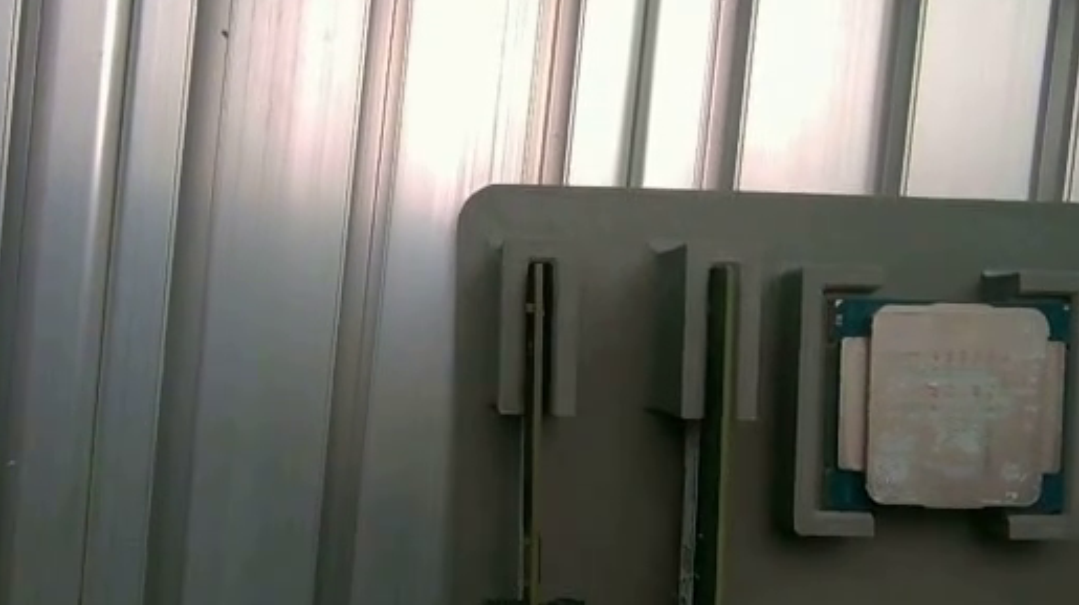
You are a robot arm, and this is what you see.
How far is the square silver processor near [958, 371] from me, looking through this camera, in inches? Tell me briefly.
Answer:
The square silver processor near [958, 371] sits 6.8 inches from the camera.
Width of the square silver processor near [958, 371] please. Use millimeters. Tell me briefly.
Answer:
Width-wise, the square silver processor near [958, 371] comes in at 40 millimeters.
